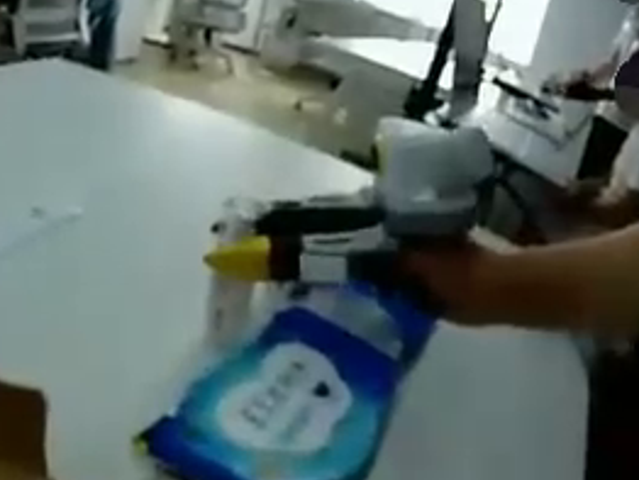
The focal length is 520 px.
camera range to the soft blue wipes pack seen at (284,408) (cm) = 32.8
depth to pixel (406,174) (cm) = 32.5
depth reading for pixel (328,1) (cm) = 429.7
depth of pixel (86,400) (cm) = 32.3
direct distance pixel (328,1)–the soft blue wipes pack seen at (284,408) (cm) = 456.5
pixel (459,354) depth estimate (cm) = 49.9
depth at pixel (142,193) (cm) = 59.5
